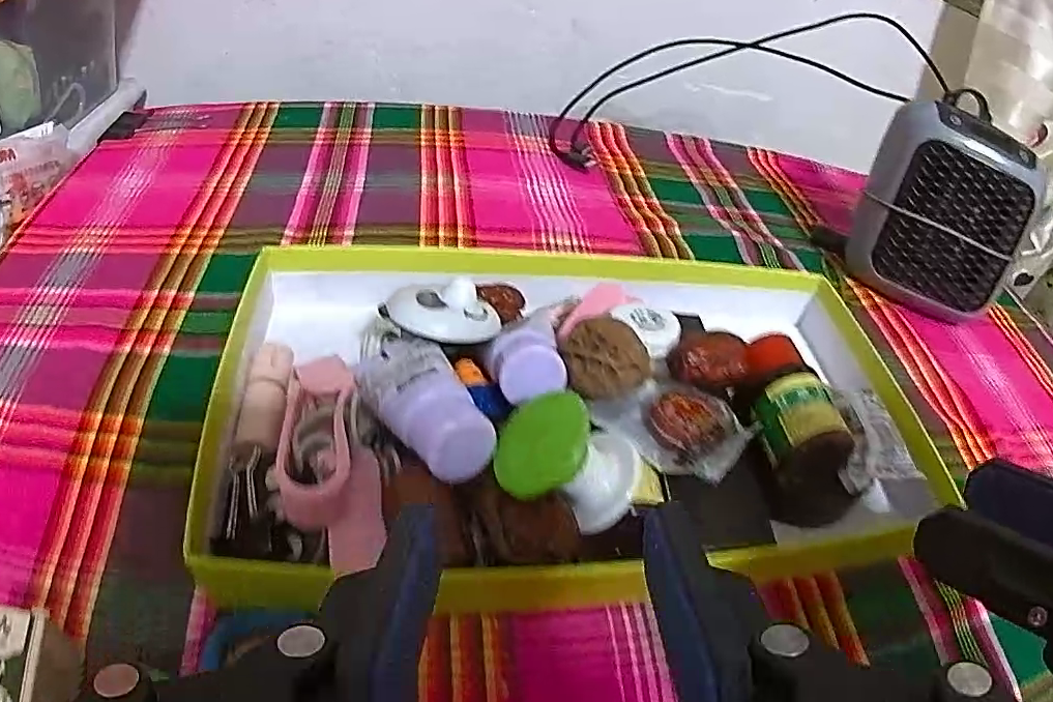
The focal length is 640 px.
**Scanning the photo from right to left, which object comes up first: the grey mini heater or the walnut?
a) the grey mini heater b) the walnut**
a)

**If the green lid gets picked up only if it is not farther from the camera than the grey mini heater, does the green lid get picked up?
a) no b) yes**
b)

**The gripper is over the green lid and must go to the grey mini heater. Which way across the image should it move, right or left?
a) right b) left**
a)

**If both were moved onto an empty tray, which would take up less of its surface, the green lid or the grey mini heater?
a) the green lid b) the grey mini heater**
a)

